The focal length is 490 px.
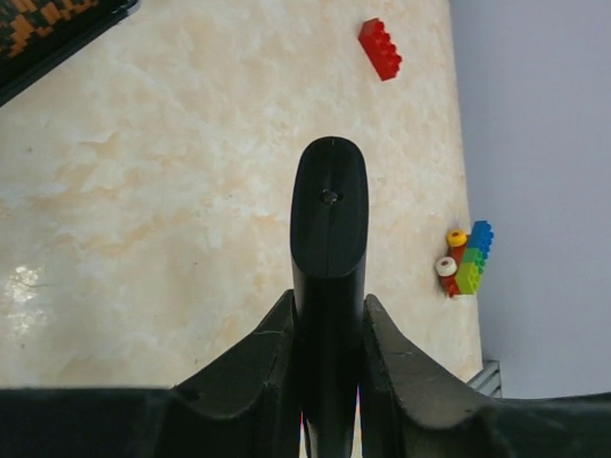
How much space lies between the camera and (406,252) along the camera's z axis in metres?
0.610

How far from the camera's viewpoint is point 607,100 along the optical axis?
0.738 m

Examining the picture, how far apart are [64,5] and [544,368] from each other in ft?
2.762

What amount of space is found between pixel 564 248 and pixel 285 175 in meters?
0.567

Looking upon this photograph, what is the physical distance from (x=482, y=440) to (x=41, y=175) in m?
0.282

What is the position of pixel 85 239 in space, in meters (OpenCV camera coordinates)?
(-0.126, 0.006, 0.287)

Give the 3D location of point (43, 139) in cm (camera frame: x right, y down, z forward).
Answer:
(-14.2, -4.9, 27.3)

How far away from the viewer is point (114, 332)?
0.968 ft

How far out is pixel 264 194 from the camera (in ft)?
1.347

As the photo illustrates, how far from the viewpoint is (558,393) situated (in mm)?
794

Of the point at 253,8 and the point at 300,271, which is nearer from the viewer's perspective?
the point at 300,271

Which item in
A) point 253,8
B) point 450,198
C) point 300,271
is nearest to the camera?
point 300,271

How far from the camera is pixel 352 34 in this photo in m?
0.551

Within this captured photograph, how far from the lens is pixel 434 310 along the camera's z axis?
664 mm

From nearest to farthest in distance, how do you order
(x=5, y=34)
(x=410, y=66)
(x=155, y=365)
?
(x=5, y=34), (x=155, y=365), (x=410, y=66)

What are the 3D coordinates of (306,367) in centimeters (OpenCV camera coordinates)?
(0.0, 3.2, 11.3)

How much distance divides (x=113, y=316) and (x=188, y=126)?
0.141 m

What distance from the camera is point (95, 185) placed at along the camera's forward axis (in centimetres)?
29.4

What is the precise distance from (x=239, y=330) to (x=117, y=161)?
0.494 ft

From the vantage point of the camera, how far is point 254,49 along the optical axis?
0.417 meters

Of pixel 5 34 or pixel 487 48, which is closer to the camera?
pixel 5 34

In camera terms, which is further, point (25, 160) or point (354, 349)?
point (25, 160)

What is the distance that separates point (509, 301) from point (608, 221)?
0.206 metres
